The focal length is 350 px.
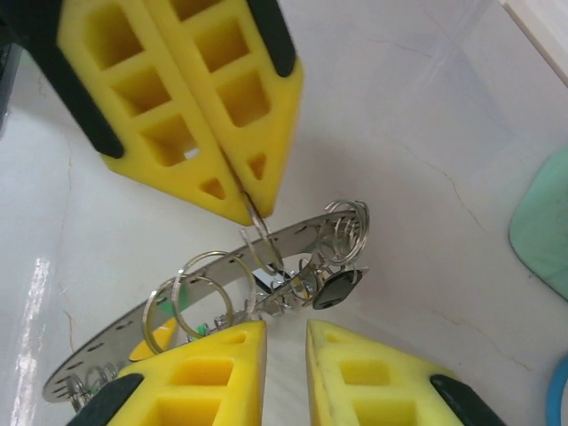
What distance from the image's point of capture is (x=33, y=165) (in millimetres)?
267

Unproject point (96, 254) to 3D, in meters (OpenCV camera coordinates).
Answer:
(-0.131, 0.029, 0.244)

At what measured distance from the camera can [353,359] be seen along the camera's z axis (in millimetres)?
71

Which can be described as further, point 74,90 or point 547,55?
point 547,55

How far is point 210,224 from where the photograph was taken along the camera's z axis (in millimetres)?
275

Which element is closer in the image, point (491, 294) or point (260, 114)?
point (260, 114)

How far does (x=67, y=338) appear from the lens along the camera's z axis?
8.43 inches

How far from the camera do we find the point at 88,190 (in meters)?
0.267

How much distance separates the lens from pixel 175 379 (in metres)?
0.065

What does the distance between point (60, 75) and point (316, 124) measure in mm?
303

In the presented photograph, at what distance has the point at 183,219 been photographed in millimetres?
272

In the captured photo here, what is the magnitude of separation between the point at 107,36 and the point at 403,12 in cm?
56.5

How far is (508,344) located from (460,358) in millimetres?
50

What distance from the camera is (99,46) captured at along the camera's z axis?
0.075m

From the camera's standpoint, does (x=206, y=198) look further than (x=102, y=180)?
No

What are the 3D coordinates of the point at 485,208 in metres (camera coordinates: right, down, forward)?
(0.207, -0.005, 0.353)
